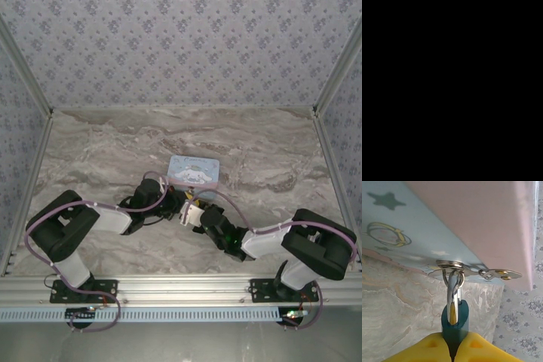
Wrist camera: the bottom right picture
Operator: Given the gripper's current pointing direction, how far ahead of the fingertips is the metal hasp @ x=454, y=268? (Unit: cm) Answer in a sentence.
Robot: Depth-wise, along the approach, the metal hasp @ x=454, y=268 lies in front of the fingers by 2.0 cm.
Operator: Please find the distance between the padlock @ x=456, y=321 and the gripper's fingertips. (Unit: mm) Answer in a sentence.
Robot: Distance from the claw tips to the padlock @ x=456, y=321 is estimated at 16 mm.
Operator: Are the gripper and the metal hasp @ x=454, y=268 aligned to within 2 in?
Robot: yes
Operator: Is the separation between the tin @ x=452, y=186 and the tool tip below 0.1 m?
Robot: yes
